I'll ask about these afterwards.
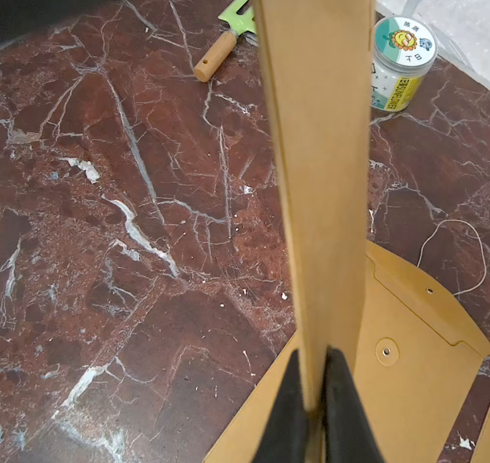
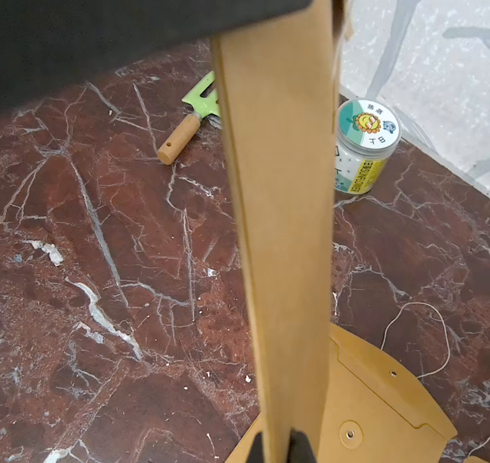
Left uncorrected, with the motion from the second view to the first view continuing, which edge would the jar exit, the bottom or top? top
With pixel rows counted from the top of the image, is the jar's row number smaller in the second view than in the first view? no
